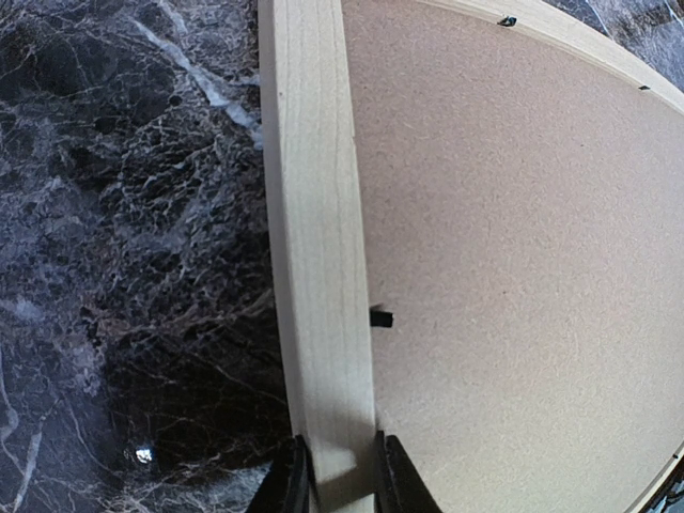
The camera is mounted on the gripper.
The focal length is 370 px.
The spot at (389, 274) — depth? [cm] The depth is 10 cm.
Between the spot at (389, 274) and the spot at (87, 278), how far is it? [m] About 0.09 m apart.
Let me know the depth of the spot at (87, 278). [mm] 86 mm from the camera.
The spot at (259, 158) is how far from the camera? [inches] Roughly 4 in.
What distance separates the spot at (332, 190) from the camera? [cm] That's 8 cm.
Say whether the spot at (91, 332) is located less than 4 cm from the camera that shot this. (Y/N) N
